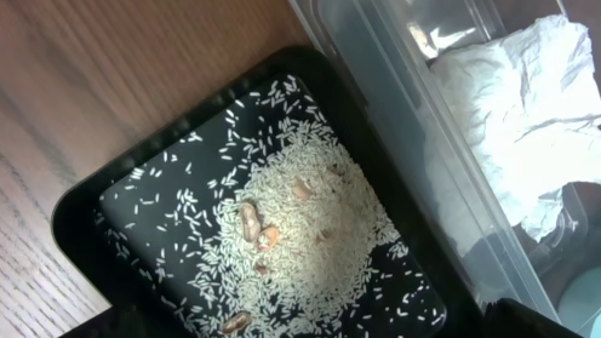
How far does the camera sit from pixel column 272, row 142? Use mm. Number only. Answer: 273
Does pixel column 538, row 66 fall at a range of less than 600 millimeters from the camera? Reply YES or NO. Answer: YES
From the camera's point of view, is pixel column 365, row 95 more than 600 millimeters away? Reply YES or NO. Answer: NO
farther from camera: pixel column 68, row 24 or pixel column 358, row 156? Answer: pixel column 358, row 156
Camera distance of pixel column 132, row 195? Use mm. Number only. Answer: 255
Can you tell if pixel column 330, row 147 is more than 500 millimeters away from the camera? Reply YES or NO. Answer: NO
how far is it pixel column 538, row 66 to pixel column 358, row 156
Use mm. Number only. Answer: 138
